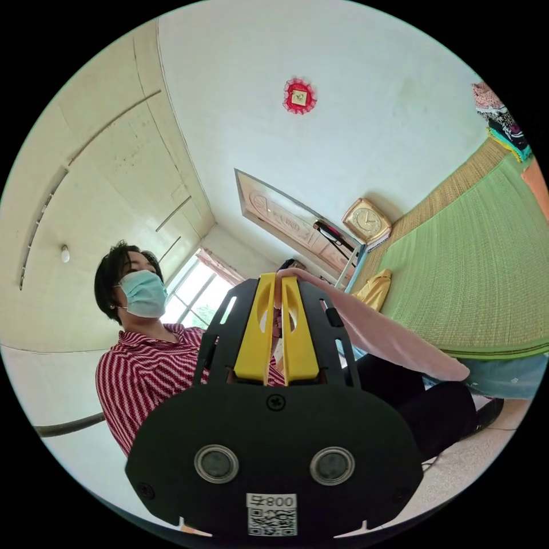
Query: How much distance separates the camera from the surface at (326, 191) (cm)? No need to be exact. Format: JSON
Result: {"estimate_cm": 149}
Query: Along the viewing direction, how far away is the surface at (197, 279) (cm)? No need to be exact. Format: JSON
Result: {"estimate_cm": 421}
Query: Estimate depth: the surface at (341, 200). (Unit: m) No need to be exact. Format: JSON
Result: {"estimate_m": 1.45}
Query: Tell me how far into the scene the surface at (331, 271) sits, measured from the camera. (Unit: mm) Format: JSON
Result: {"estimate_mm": 2977}
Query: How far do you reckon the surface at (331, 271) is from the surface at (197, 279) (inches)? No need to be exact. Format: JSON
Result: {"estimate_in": 137}
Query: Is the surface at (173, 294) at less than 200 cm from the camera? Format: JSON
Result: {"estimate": false}
